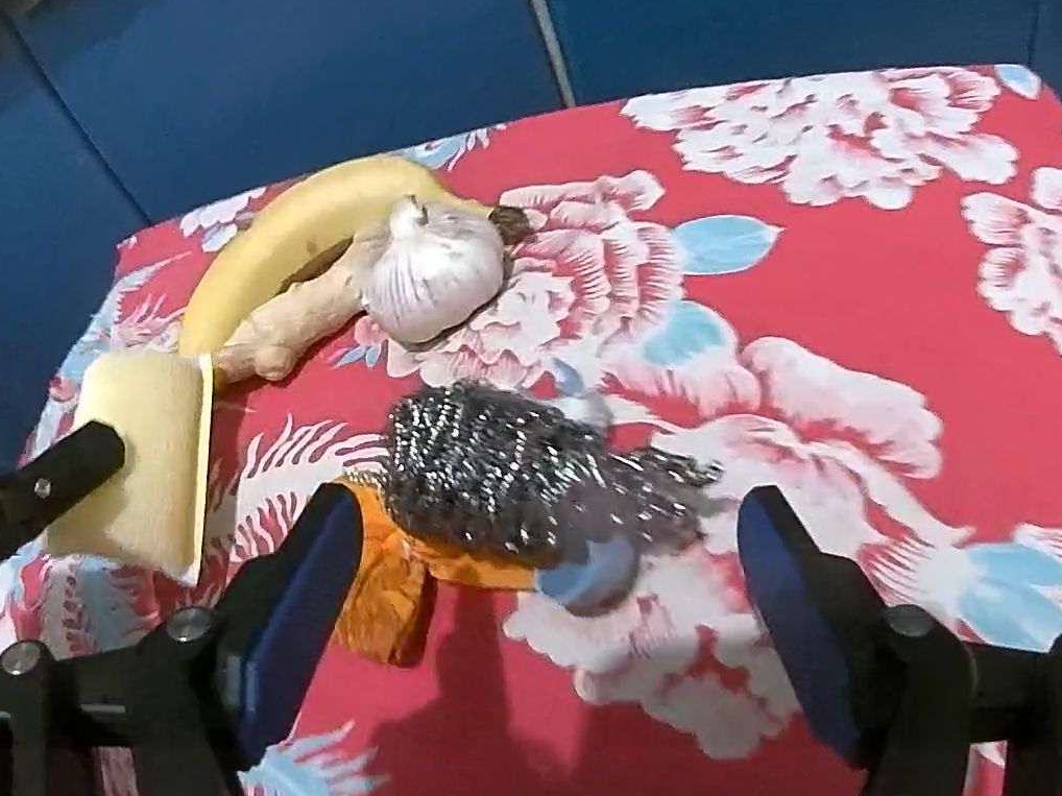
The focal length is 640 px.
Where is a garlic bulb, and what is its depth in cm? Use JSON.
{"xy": [441, 264], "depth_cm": 21.2}
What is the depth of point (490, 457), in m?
0.139
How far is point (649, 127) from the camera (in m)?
0.280
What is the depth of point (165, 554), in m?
0.170
